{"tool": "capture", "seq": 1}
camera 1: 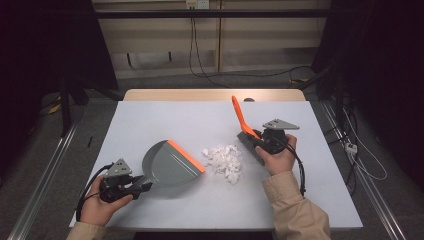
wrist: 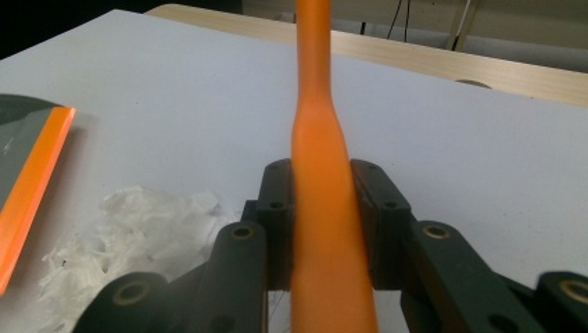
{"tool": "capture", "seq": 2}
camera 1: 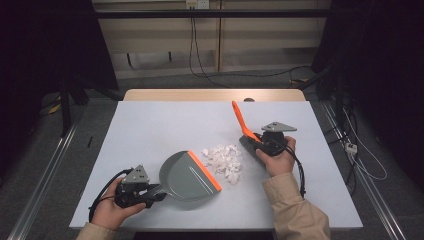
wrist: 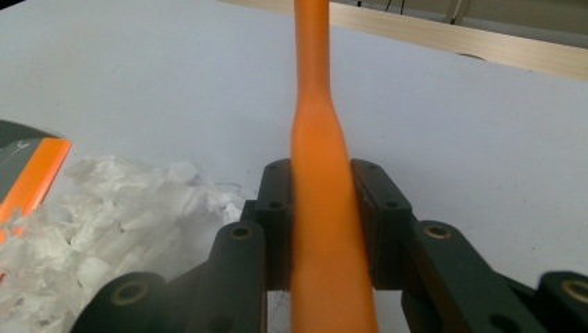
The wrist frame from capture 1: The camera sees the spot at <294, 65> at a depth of thirty-three centimetres.
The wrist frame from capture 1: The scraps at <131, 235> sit nineteen centimetres from the camera.
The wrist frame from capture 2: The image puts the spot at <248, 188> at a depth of nineteen centimetres.
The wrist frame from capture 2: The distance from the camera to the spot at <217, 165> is twenty centimetres.
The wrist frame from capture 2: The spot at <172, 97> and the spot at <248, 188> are twelve centimetres apart.
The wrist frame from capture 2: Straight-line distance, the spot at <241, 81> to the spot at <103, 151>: twelve centimetres.
